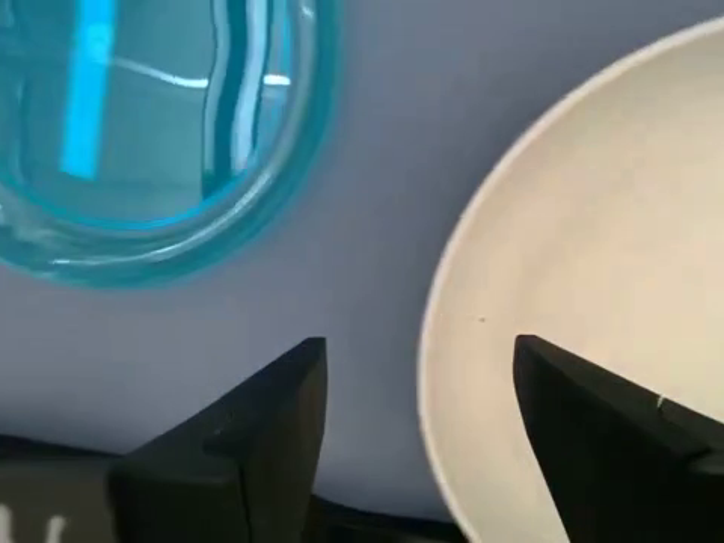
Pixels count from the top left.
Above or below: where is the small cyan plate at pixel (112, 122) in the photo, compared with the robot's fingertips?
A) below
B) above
B
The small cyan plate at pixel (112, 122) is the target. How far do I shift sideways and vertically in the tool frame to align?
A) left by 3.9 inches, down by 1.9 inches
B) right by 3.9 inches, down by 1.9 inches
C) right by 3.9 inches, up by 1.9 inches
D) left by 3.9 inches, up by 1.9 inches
D
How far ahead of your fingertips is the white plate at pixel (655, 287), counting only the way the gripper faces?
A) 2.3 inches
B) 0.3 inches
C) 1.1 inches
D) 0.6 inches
A
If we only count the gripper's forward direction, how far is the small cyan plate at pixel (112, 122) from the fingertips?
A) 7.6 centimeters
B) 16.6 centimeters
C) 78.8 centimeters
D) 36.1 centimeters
A
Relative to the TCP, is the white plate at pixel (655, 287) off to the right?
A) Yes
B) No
A
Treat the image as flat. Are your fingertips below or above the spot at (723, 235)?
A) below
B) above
A
